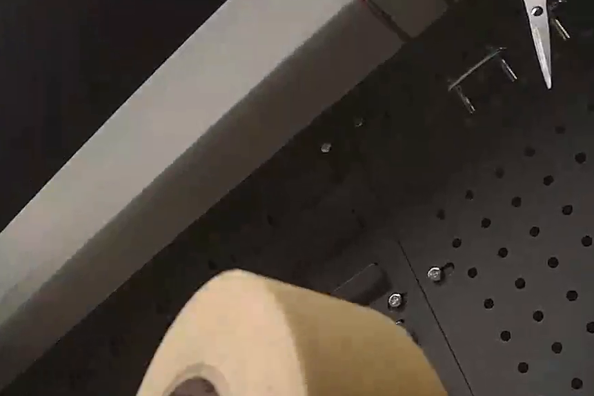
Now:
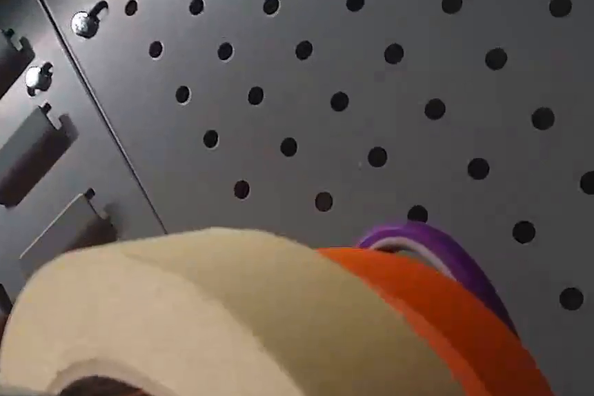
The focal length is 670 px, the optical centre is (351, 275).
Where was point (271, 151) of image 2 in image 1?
[564, 384]
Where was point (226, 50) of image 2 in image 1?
[538, 315]
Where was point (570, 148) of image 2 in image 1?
out of view
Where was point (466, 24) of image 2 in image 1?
out of view
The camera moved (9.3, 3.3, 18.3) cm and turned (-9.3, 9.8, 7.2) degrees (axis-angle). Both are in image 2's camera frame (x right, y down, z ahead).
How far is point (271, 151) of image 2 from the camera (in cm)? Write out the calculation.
Same point in image 1: (564, 384)
Lens distortion: small
With the camera's turn undone = (564, 384) rotated by (9.3, -9.8, -7.2) degrees = (446, 253)
Shift in x = 446 - 271 = 175 px
Pixels from centre = 446 - 351 = 95 px
Depth = (focal length * move right - pixels from centre * move ahead) / shift = (670 * 9.3 - 95 * 18.3) / 175 = (6231 - 1738.5) / 175 = 4492.5 / 175 = 25.7 cm
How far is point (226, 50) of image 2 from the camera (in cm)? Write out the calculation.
Same point in image 1: (538, 315)
Lens distortion: small
With the camera's turn undone = (538, 315) rotated by (9.3, -9.8, -7.2) degrees = (416, 190)
Shift in x = 416 - 226 = 190 px
Pixels from centre = 416 - 351 = 65 px
Depth = (focal length * move right - pixels from centre * move ahead) / shift = (670 * 9.3 - 65 * 18.3) / 190 = (6231 - 1189.5) / 190 = 5041.5 / 190 = 26.5 cm
